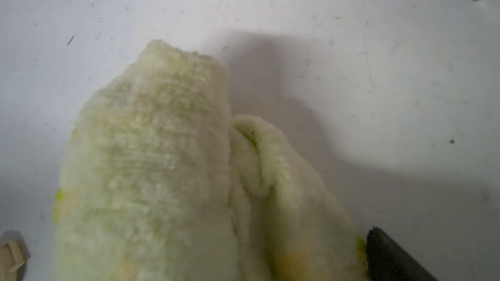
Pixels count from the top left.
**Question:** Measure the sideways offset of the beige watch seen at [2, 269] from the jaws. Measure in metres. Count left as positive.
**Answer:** 0.16

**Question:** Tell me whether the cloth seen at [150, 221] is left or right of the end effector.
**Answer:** left

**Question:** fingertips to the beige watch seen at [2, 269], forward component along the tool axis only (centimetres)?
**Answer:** 2

